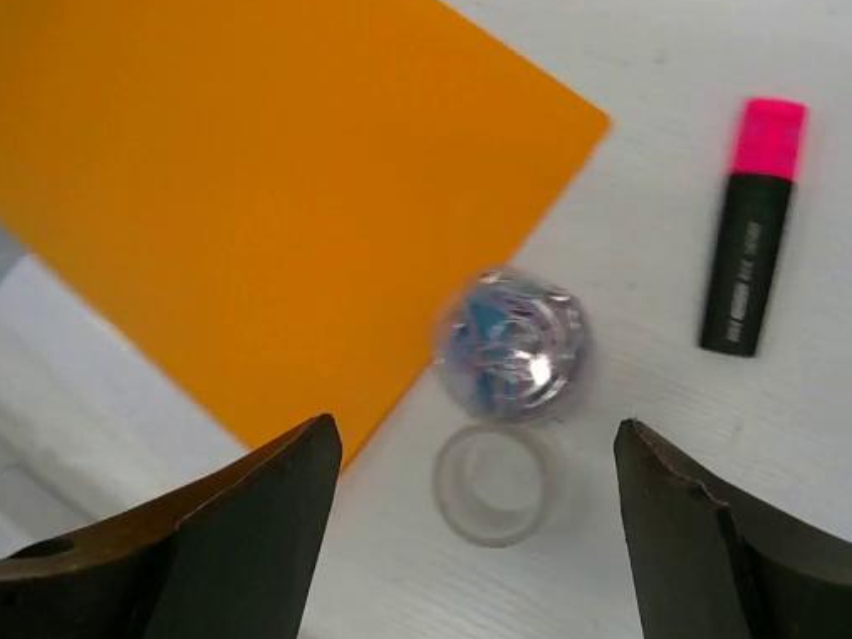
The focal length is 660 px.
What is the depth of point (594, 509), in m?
0.277
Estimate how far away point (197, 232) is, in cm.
30.5
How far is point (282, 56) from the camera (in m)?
0.307
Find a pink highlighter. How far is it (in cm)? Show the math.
Location: (774, 123)
Opposite edges: (724, 353), (778, 100)
Size in the image = √((778 − 724)² + (353 − 100)²) = 259 px
Actual size ≈ 10.5 cm
Depth = focal length × actual size / size in the image = 660 × 10.5 / 259 = 26.8 cm
